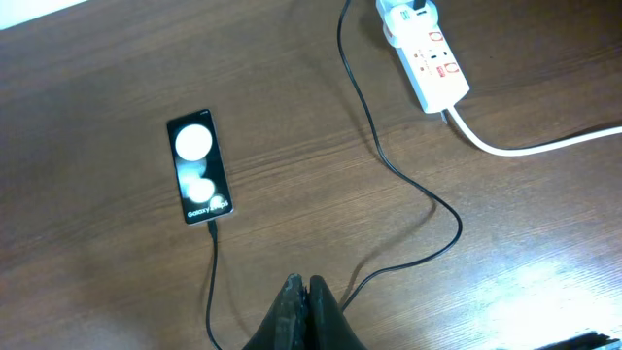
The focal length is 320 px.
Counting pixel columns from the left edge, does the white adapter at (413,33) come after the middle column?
Yes.

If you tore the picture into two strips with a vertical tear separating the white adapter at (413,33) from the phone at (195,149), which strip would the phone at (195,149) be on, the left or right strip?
Left.

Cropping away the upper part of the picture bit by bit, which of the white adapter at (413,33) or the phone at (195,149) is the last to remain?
The phone.

